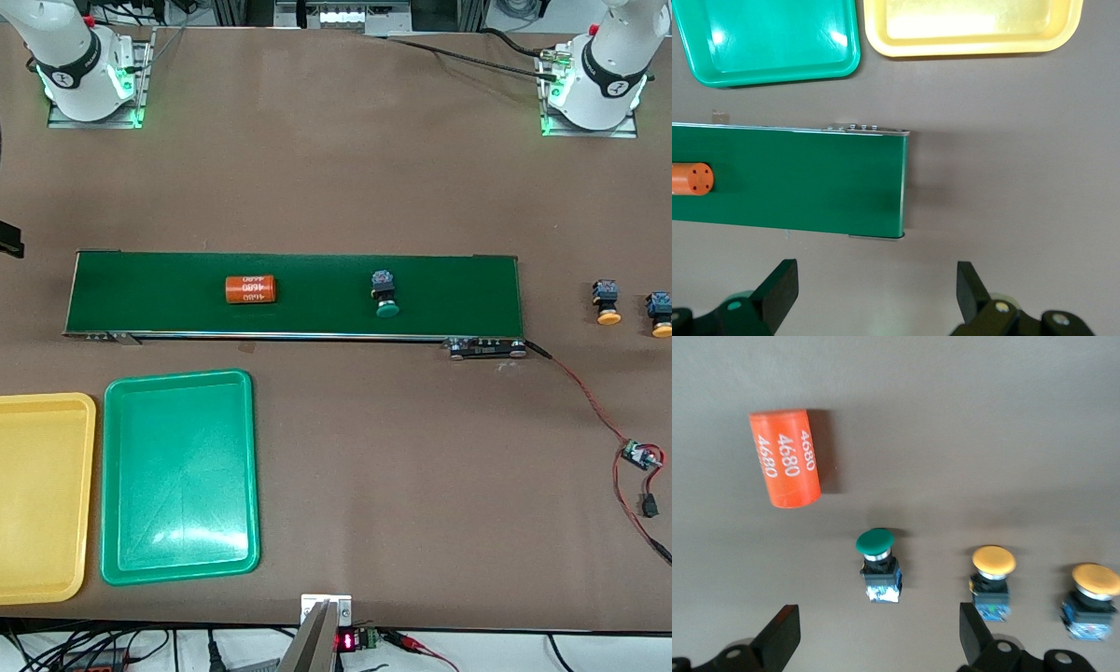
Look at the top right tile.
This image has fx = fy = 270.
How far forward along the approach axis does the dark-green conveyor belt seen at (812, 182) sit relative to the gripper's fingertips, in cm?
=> Around 21.6 cm to go.
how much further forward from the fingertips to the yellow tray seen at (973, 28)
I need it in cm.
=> 22.4 cm forward.
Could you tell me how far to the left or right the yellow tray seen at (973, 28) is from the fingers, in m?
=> Best guess: 0.114 m right.
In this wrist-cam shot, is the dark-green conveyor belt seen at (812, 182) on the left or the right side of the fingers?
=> Looks like left.
